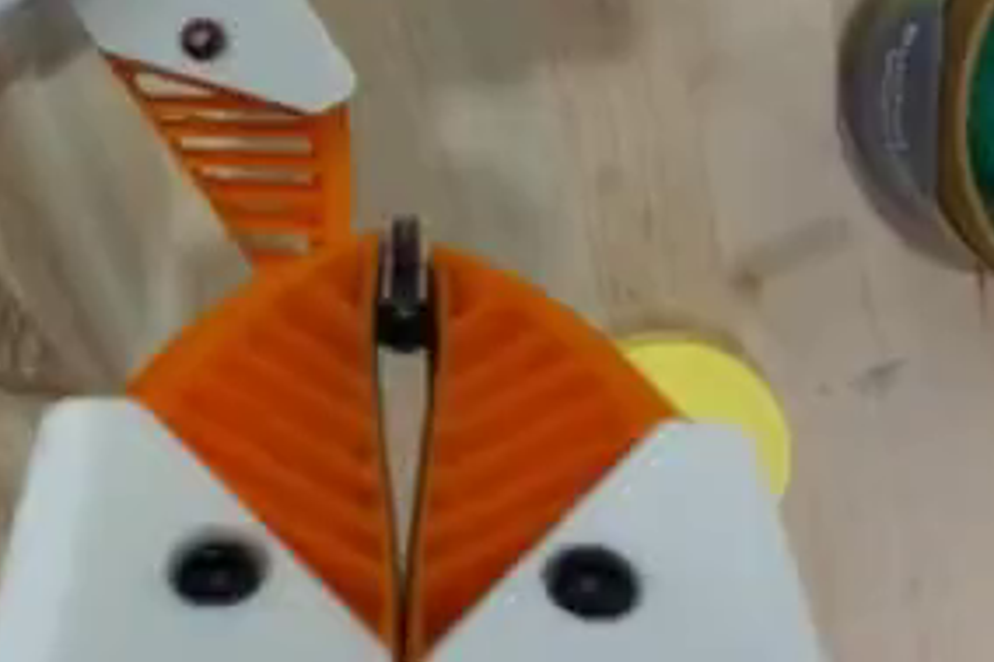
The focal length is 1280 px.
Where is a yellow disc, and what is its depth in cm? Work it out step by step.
Pixel: (712, 383)
Edges: (646, 334), (789, 452)
Span in pixels = √((789 − 646)² + (452 − 334)²) = 185 px
Physical span ≈ 6.8 cm
Depth = focal length × physical span ÷ span in pixels = 1280 × 6.8 ÷ 185 = 47.0 cm
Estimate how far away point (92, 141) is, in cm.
43.4
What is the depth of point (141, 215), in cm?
44.0
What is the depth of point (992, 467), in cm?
48.0
